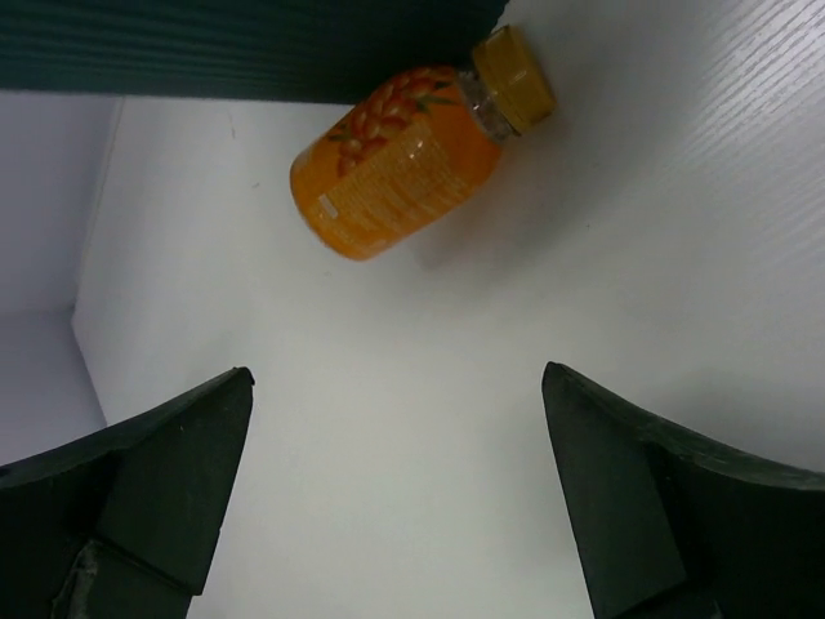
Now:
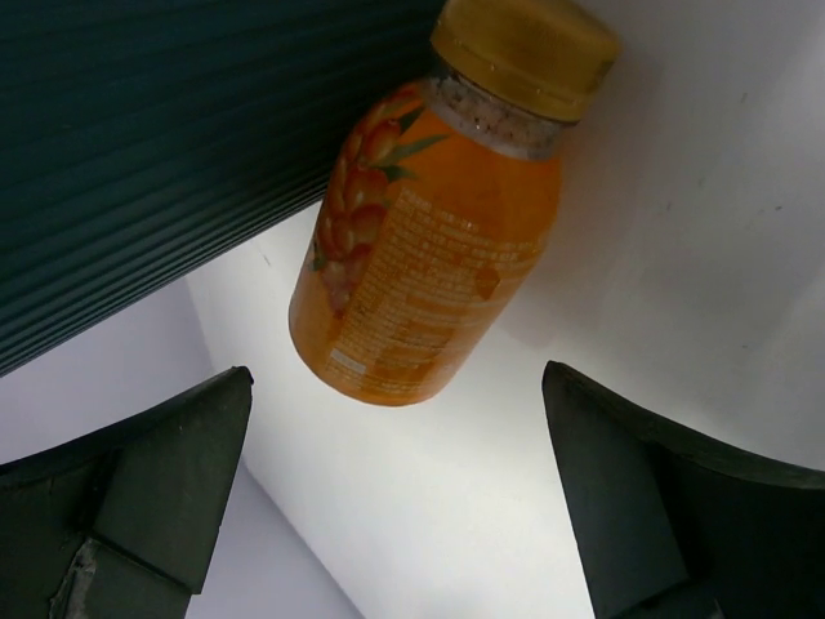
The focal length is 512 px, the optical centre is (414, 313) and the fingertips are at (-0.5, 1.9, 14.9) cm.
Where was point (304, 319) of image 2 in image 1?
[311, 168]
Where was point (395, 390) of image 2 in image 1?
[345, 239]
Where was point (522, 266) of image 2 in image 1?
[458, 197]
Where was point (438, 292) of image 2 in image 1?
[409, 186]
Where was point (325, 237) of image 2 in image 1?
[356, 124]
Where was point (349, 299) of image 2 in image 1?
[354, 167]
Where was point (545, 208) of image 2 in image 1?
[484, 171]
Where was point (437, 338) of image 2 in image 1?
[391, 215]
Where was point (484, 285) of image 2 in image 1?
[434, 195]
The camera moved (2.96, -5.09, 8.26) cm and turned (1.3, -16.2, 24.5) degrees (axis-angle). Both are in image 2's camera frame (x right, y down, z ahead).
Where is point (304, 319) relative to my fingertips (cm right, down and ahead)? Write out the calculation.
In image 1: (311, 168)
Lens distortion: small
Corrected for the turn = (311, 168) rotated by (-1.3, 16.2, -24.5) degrees = (407, 208)
Shift in y = 208 − 319 = -111 px
Pixels from centre = 208 − 313 = -105 px
Depth = (focal length × move down − pixels from centre × move ahead) ÷ shift = (512 × (-5.09) − (-105) × 8.26) ÷ (-111) = (-2606.08 − (-867.3)) ÷ (-111) = -1738.78 ÷ (-111) = 15.7 cm
Right of the camera = (x − centre x) × depth ÷ focal length = (304 − 414) × 15.7 ÷ 512 = -3.4 cm
Down from the camera = (y − centre y) × depth ÷ focal length = (319 − 313) × 15.7 ÷ 512 = 0.2 cm
From the fingertips = (right, down, depth) − fingertips = (-3.4, 0.2, 15.7) − (-0.5, 1.9, 14.9) = (-2.9, -1.7, 0.8) cm
Between the fingers? no
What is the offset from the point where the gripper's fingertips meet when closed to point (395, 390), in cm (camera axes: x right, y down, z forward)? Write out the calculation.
In image 1: (345, 239)
Lens distortion: small
Corrected for the turn = (345, 239) rotated by (-1.3, 16.2, -24.5) degrees = (464, 255)
Shift in y = 255 − 390 = -135 px
Pixels from centre = 255 − 313 = -58 px
Depth = (focal length × move down − pixels from centre × move ahead) ÷ shift = (512 × (-5.09) − (-58) × 8.26) ÷ (-135) = (-2606.08 − (-479.08)) ÷ (-135) = -2127 ÷ (-135) = 15.8 cm
Right of the camera = (x − centre x) × depth ÷ focal length = (395 − 414) × 15.8 ÷ 512 = -0.6 cm
Down from the camera = (y − centre y) × depth ÷ focal length = (390 − 313) × 15.8 ÷ 512 = 2.4 cm
From the fingertips = (right, down, depth) − fingertips = (-0.6, 2.4, 15.8) − (-0.5, 1.9, 14.9) = (-0.1, 0.5, 0.9) cm
Between the fingers? yes
